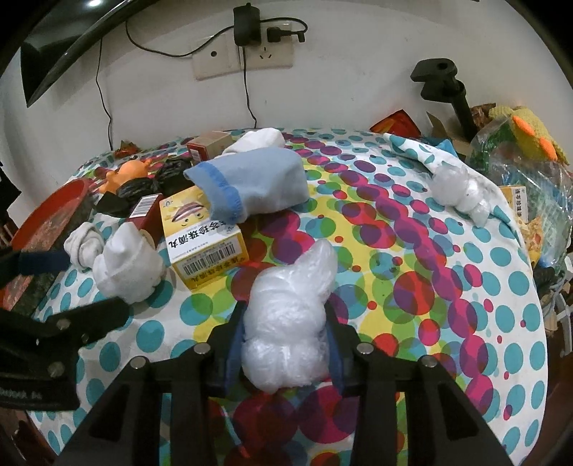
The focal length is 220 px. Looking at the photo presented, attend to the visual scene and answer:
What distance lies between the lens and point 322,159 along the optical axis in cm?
25.6

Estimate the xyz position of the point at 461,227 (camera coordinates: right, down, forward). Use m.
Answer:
(0.178, -0.021, 0.165)

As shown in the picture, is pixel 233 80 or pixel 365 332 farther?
pixel 233 80

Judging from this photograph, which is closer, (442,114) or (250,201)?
(250,201)

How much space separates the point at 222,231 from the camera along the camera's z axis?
140mm

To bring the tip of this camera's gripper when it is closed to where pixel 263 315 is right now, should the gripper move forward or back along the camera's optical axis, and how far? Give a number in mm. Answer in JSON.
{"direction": "back", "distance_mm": 40}

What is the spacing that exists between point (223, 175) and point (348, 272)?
0.108 metres

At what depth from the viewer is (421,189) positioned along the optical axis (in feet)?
0.677

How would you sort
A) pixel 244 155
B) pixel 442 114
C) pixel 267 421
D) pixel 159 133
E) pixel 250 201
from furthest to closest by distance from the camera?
pixel 159 133 → pixel 442 114 → pixel 244 155 → pixel 250 201 → pixel 267 421

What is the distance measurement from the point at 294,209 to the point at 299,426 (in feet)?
0.546

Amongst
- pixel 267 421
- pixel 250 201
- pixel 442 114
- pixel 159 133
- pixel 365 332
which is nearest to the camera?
pixel 267 421

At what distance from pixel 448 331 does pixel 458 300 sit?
27mm

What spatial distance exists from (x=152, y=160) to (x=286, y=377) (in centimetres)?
40.5

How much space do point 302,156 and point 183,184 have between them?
0.150 meters

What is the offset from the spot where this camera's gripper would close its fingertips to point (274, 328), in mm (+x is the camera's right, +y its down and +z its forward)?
(-5, -3, -43)

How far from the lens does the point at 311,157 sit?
262 mm

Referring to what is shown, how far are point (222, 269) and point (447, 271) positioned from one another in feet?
0.563

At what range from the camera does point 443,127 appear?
0.240m

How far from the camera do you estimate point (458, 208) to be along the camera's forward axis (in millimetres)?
171

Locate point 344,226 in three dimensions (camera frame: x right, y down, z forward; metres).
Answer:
(0.051, -0.018, 0.175)

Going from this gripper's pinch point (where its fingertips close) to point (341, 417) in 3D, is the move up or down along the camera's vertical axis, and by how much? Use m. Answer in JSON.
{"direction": "down", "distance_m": 0.051}

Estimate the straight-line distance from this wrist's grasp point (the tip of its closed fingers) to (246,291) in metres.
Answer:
0.030

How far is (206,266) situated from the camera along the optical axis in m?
0.140

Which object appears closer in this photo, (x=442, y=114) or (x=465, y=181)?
(x=465, y=181)

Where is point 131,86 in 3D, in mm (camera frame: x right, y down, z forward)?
(-308, -329, 277)

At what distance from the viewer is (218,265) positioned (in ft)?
0.479

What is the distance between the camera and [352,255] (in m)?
0.155
